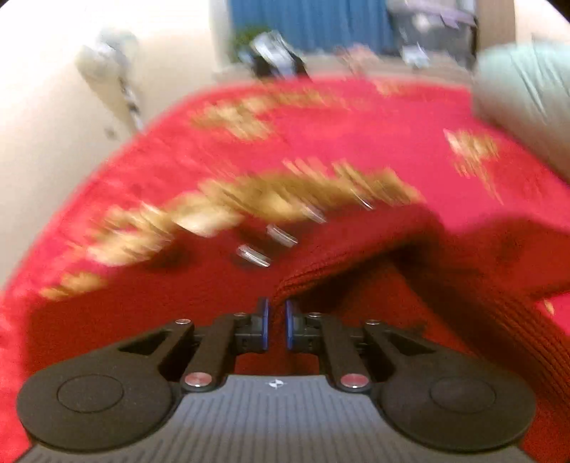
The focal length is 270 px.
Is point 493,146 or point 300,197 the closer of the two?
point 300,197

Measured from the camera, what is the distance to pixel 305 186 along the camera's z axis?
34.7cm

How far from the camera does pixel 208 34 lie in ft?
4.19

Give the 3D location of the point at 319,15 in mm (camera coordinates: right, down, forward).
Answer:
(337, -1837, 1588)

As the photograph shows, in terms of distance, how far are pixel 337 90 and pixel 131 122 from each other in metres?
1.49

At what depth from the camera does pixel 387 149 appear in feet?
1.36

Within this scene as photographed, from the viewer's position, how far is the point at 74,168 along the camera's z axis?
3.844 feet

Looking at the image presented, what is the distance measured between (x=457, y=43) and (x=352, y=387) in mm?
2190

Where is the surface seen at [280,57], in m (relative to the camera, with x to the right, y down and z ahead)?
(0.013, -1.104, 1.347)

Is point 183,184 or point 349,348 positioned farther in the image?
point 183,184

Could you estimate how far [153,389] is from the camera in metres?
0.05

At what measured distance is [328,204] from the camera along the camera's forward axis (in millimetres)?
312

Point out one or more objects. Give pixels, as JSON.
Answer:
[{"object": "sweater", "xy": [338, 264]}]

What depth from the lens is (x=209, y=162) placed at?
44.3cm

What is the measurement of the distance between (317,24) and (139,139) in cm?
193.4

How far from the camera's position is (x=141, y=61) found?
1.31 metres

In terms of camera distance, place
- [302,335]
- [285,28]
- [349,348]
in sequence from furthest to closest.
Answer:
[285,28] > [302,335] > [349,348]

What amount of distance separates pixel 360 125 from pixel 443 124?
0.762 ft
